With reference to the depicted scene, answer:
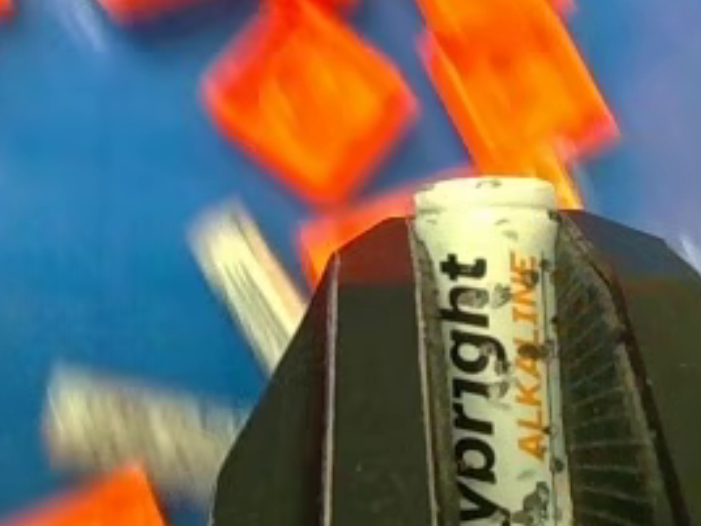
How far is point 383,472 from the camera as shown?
0.064m

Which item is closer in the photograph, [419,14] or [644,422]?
[644,422]

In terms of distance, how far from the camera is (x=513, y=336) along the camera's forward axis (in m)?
0.092

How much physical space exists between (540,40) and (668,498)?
162 mm

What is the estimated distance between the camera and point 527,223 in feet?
0.307

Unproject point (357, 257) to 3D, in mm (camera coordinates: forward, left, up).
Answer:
(88, -1, 1)

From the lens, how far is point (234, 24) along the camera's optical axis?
0.663 feet

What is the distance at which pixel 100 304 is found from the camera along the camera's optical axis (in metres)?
0.184

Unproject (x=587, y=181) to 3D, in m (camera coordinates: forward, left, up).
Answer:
(0.210, -0.048, 0.017)

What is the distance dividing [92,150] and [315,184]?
42 millimetres

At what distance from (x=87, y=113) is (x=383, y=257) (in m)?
0.119

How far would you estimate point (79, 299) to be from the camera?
0.601 feet

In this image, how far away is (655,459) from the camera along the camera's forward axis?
66 mm

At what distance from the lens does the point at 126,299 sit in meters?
0.186

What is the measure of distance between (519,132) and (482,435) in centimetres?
12.6

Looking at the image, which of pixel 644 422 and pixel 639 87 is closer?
pixel 644 422

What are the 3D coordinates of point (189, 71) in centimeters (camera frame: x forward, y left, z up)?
(19.8, 3.1, 3.7)

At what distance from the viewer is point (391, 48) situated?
0.211 m

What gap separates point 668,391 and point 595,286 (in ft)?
0.051

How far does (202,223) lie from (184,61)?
1.28 inches
